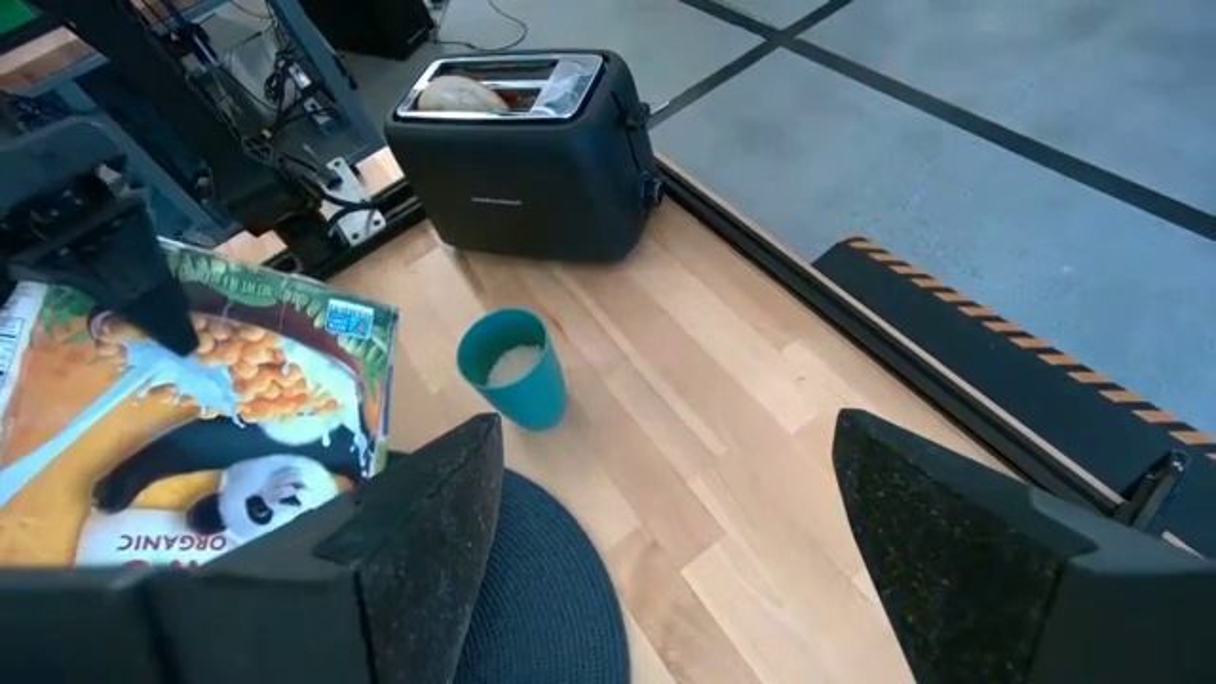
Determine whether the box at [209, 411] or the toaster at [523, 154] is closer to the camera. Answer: The box.
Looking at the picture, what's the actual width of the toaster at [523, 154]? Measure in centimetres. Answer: 25.4 centimetres.
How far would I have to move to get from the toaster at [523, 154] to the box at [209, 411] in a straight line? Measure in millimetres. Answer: 336 millimetres.
